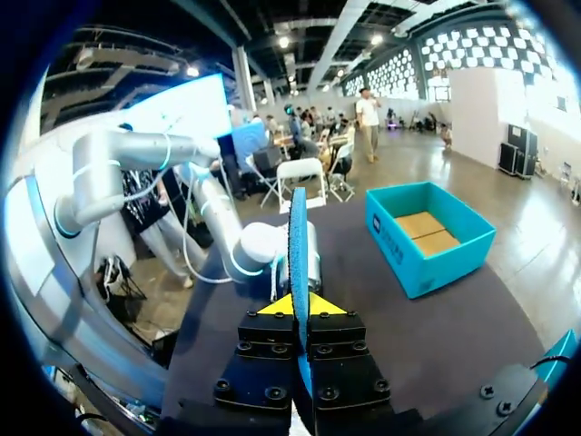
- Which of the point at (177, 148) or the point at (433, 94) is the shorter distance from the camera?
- The point at (177, 148)
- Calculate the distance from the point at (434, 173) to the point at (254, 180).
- 345 centimeters
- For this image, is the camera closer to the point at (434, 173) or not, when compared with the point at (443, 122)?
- Yep
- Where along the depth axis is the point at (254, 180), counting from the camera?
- 313 centimeters
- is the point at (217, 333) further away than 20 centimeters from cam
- Yep
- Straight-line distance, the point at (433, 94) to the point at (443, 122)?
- 112 centimeters
